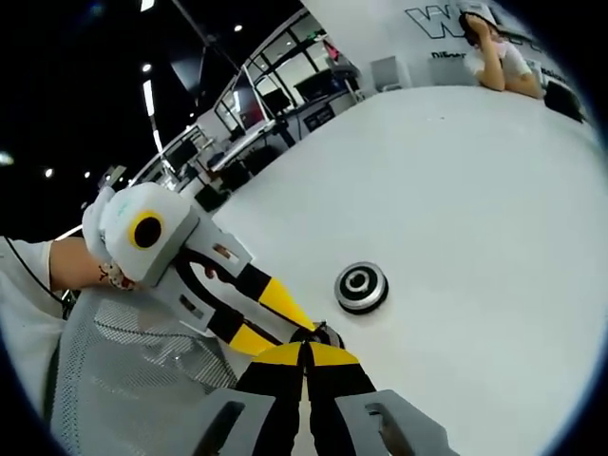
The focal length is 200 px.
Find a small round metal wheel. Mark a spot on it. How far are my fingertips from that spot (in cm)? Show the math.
Where the fingertips would meet: at (311, 335), depth ~ 12.5 cm
Small round metal wheel: at (362, 285), depth ~ 15.0 cm
Ahead = object depth - fingertip depth = 15.0 - 12.5 = 2.5 cm
Right of the fingertips ~ 4.0 cm
Down from the fingertips ~ -3.0 cm
Distance = sqrt(ahead**2 + right**2 + down**2) = sqrt(2.5**2 + 4.0**2 + (-3.0)**2) = 5.6 cm
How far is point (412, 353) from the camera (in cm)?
11.1
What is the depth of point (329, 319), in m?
0.164
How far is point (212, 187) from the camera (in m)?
3.552
